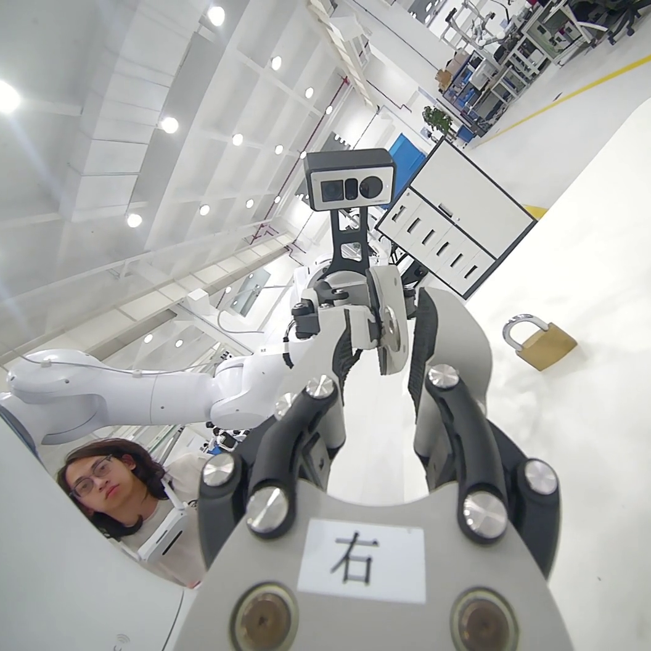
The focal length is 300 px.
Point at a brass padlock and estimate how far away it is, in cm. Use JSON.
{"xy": [542, 343], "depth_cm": 27.6}
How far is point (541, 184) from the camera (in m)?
2.281
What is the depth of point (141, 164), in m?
3.196
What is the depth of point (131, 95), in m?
2.608
